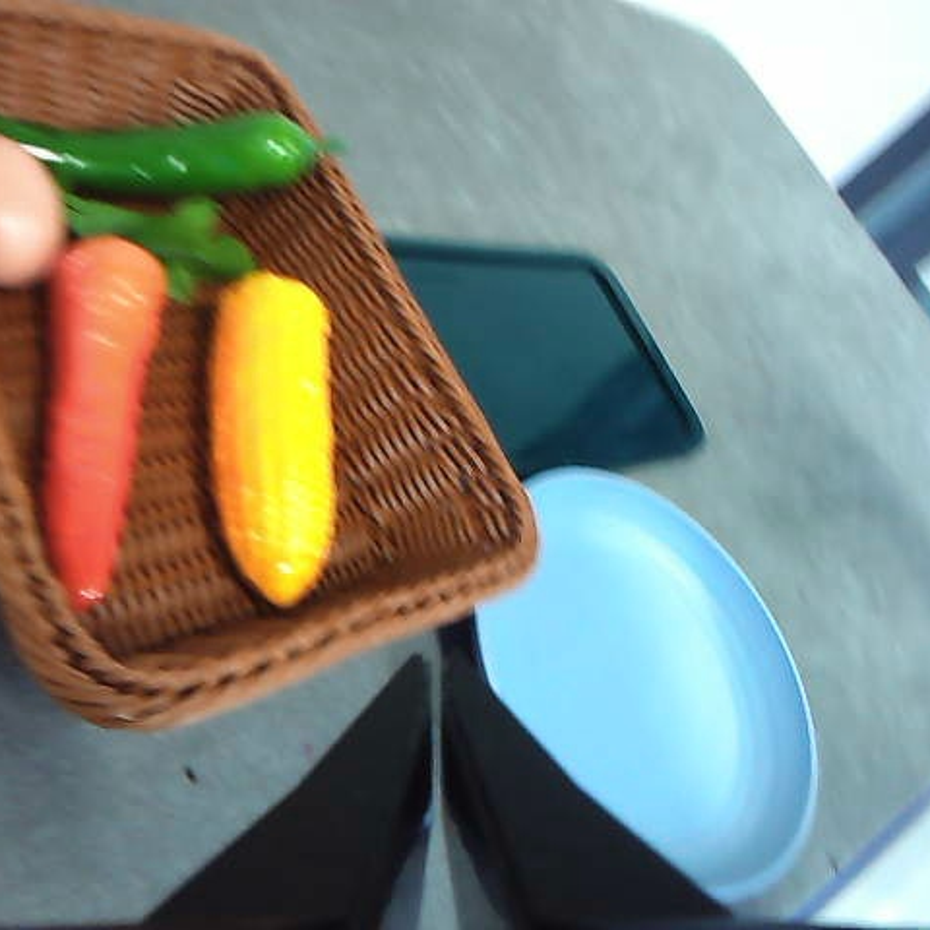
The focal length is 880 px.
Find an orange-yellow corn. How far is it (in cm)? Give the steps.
Pixel: (272, 438)
Edge pixels: (209, 441), (335, 436)
Size in pixels = √((335 − 209)² + (441 − 436)²) = 126 px
True size ≈ 4.6 cm
Depth = focal length × true size ÷ size in pixels = 880 × 4.6 ÷ 126 = 32.1 cm
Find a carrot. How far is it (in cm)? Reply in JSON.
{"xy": [93, 427], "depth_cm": 29.5}
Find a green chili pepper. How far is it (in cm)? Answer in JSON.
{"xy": [169, 155], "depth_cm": 37.9}
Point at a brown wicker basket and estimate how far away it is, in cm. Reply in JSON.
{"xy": [403, 485], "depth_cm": 37.1}
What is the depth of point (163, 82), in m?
0.41
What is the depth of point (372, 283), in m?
0.39
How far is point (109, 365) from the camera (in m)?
0.31
